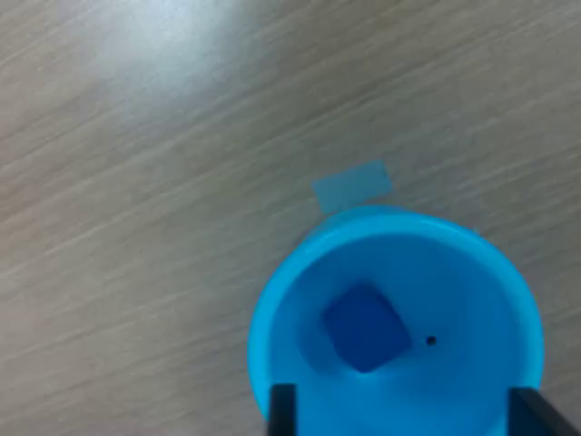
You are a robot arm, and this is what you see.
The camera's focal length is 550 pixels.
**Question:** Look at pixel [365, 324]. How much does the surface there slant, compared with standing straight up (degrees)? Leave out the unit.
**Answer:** 76

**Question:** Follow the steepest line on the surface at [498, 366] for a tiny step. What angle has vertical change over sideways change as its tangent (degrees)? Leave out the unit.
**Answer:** 85

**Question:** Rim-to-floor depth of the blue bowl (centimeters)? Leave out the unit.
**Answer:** 7.0

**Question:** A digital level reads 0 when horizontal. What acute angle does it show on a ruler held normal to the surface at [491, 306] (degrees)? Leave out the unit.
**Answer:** 5

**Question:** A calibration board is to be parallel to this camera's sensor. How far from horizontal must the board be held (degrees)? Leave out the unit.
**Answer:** 12

